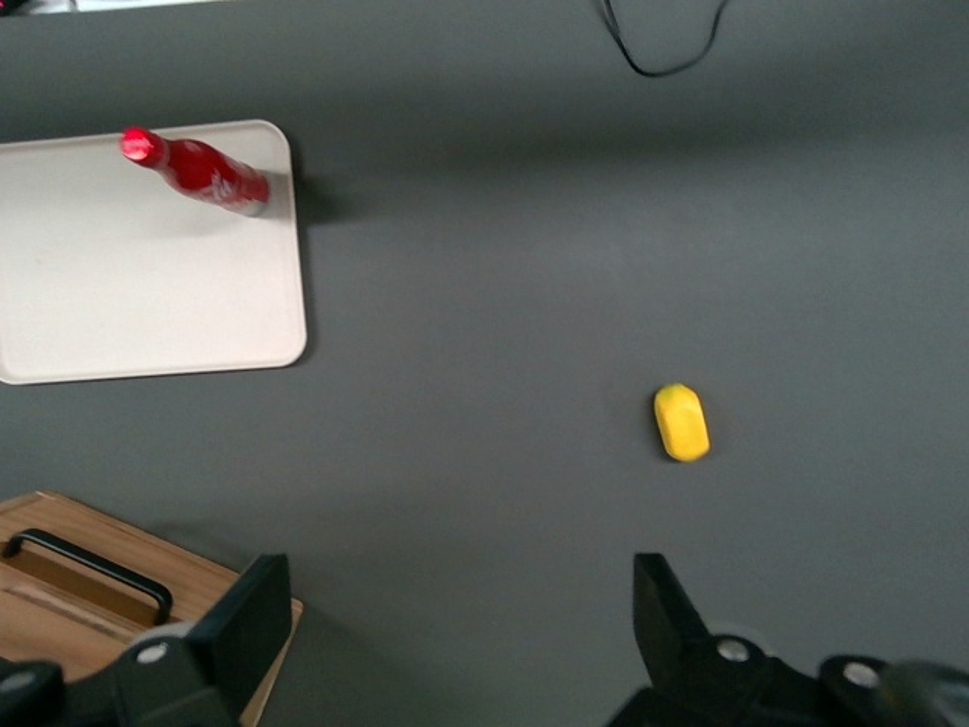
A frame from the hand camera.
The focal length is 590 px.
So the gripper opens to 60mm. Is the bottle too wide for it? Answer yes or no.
no
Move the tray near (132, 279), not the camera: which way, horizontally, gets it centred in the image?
right
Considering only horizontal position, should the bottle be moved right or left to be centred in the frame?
right
